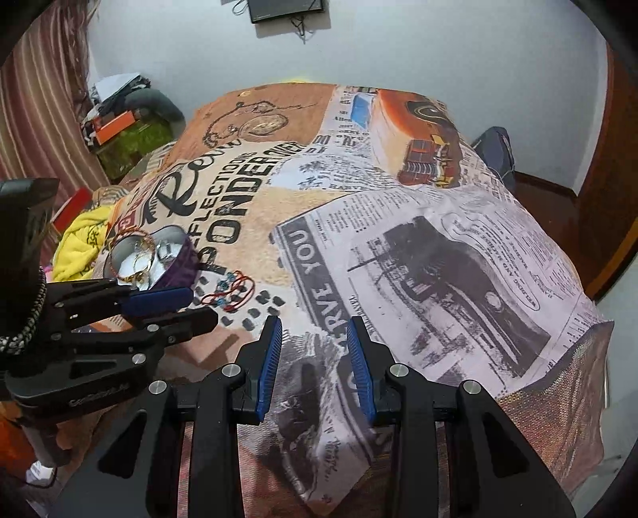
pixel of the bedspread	column 439, row 223
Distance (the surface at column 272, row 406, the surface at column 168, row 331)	83mm
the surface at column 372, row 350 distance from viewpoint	91mm
